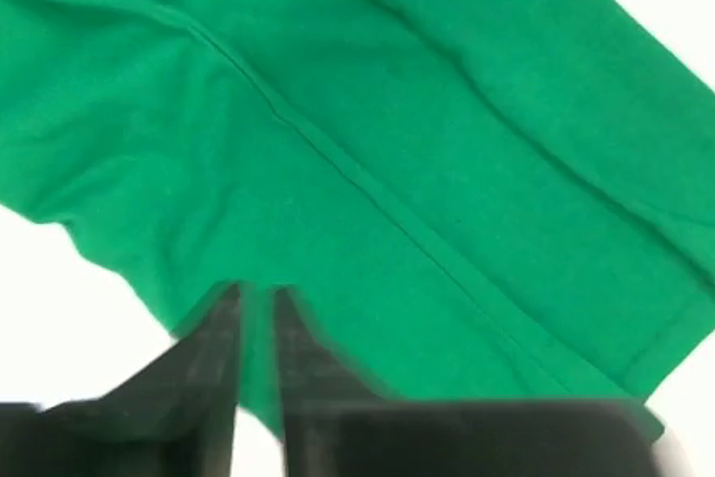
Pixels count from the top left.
The green cloth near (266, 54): nearer than 300 millimeters to the end effector's fingertips? Return a boolean.
True

